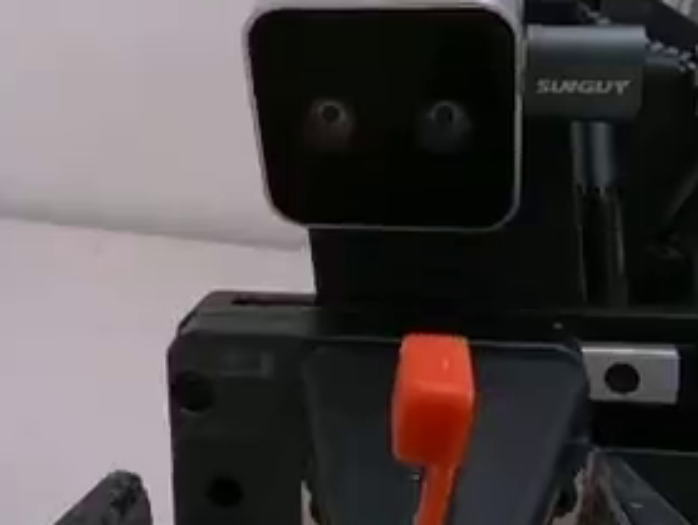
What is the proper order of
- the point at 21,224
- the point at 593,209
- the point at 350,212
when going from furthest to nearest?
the point at 21,224 → the point at 593,209 → the point at 350,212

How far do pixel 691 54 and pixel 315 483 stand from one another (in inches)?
5.56

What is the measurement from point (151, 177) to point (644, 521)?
3.005 ft

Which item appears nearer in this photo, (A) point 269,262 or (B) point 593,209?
(B) point 593,209

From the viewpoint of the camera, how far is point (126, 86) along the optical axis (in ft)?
2.997

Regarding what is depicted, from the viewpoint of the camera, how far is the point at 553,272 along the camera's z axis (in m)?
0.185

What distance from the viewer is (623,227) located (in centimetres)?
23.9

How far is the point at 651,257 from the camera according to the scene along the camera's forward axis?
0.810 ft

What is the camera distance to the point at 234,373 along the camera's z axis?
6.98 inches

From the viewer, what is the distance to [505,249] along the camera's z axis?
18.4 centimetres

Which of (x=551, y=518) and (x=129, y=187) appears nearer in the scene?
(x=551, y=518)

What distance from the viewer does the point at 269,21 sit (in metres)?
0.148

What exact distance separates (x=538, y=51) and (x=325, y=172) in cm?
4.0

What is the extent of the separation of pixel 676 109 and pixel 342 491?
0.444 feet

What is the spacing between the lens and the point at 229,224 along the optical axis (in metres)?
0.997

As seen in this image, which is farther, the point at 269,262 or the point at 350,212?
the point at 269,262

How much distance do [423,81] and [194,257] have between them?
0.828 meters

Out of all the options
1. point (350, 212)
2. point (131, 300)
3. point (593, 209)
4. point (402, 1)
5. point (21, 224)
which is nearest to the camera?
point (402, 1)

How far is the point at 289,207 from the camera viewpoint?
16.9cm

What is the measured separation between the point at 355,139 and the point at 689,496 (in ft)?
0.300

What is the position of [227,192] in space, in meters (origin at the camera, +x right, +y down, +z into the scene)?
(-0.121, -0.071, 0.979)

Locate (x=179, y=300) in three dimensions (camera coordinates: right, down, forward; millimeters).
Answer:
(-153, 33, 896)

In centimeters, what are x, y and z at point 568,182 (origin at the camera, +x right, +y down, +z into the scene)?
(3.9, -1.5, 17.5)
